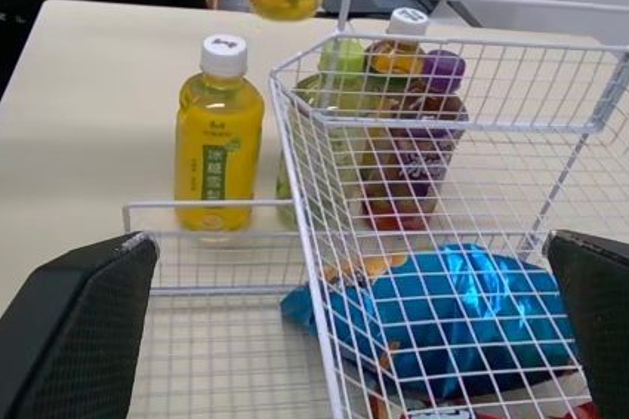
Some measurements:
Q: Do you know how wide the yellow bottle at (222, 107) is? (Unit: centimetres) Tell me briefly.
A: Looks like 6 cm.
Q: How long is the yellow bottle at (222, 107)? (Unit: centimetres) Answer in a sentence.
A: I'd put the yellow bottle at (222, 107) at 14 cm.
